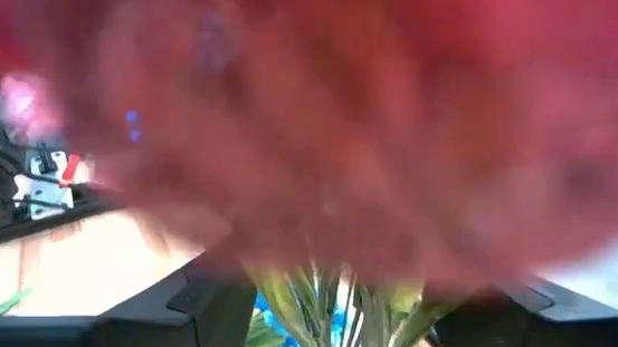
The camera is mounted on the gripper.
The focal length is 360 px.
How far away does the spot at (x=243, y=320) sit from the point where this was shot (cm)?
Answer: about 8.5 centimeters
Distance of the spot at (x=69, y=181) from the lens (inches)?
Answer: about 21.3 inches
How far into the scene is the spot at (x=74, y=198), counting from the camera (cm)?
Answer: about 52.7 centimeters
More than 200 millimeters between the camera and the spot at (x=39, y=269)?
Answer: yep
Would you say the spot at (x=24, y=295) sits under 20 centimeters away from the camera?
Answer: nope
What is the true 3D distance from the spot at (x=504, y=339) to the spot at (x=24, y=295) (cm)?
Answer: about 50.4 centimeters
